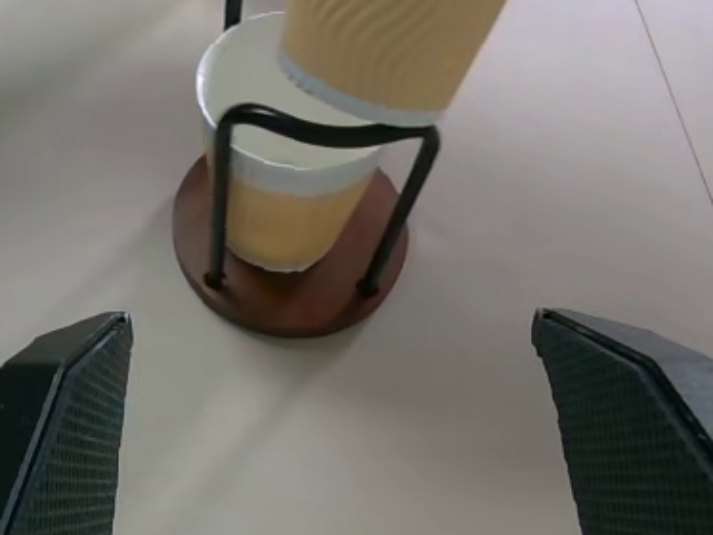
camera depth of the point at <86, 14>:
0.380 metres
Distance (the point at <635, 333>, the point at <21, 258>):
0.279 metres
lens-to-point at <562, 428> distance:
0.104 metres
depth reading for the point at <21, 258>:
0.310 metres
